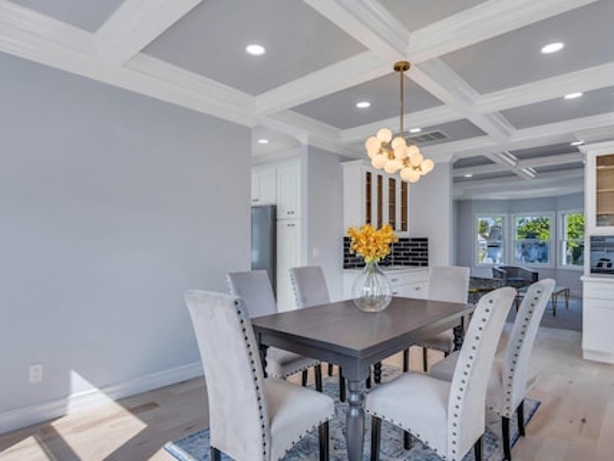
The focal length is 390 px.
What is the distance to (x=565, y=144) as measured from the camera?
17.3 ft

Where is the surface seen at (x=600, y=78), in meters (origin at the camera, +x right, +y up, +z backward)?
(2.30, 1.19, -3.16)

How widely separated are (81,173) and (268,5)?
1742mm

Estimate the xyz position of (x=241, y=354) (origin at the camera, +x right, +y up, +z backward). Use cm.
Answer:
(-27, -51, -157)

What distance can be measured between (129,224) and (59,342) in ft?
3.21

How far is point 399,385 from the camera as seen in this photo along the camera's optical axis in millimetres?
1995

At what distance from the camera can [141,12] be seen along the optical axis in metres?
2.37

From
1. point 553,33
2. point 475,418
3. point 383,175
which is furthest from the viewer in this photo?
point 383,175

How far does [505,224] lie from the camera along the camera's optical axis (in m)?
9.67

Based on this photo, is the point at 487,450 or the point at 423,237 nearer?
the point at 487,450

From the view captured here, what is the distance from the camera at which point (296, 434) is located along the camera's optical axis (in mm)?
1754

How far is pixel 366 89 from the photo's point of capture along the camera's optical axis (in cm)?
357

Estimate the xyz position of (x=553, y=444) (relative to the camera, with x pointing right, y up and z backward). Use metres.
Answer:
(1.49, -1.30, -2.31)

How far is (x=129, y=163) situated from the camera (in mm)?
3081

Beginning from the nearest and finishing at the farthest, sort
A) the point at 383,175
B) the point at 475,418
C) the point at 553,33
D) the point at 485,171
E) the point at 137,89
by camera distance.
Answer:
the point at 475,418 → the point at 553,33 → the point at 137,89 → the point at 383,175 → the point at 485,171

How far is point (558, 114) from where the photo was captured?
4119 mm

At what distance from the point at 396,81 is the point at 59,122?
2.61 meters

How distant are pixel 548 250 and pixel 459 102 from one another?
7.09 meters

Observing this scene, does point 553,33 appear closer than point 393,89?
Yes

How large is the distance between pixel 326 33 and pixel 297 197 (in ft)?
8.72

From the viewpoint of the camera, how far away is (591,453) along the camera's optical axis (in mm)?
2217

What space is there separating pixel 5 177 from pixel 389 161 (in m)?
2.50

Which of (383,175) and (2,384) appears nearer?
(2,384)
